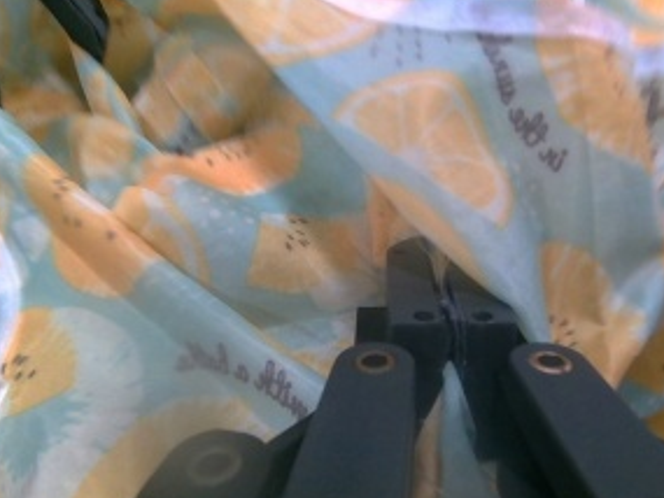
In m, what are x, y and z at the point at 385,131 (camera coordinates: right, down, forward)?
(0.011, -0.024, 0.104)

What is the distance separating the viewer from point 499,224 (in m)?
0.09

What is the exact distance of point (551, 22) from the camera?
0.329 ft

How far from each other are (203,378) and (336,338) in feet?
0.11

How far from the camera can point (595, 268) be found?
0.09 meters

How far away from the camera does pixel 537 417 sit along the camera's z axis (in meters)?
0.06

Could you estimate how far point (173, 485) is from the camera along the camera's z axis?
0.05 metres

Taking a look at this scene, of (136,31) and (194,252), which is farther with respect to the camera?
(136,31)

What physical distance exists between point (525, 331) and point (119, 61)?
199 millimetres

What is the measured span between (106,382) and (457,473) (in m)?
0.08

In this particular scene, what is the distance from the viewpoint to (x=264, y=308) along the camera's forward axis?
147 millimetres

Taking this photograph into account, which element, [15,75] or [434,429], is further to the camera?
[15,75]

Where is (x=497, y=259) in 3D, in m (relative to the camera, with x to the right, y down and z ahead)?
(0.030, 0.002, 0.089)

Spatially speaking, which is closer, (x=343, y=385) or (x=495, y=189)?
(x=343, y=385)

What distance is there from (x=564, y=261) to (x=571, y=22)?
0.05 metres

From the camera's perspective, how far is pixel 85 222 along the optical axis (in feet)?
0.47

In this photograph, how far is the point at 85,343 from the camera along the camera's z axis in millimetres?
129

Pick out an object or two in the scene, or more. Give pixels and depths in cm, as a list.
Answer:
- bag (441, 180): 9.7 cm
